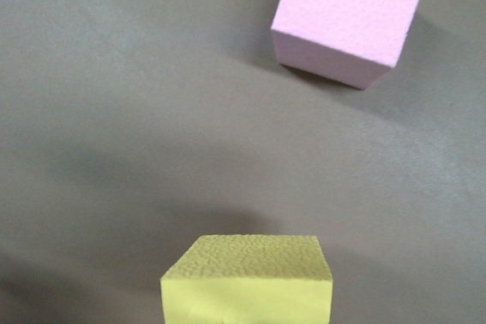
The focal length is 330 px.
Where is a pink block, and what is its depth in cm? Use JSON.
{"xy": [341, 36], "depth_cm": 15.4}
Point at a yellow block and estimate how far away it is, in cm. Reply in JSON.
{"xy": [246, 299], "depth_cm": 11.1}
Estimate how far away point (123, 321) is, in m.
0.23
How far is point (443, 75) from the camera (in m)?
0.21
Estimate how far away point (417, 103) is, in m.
0.21
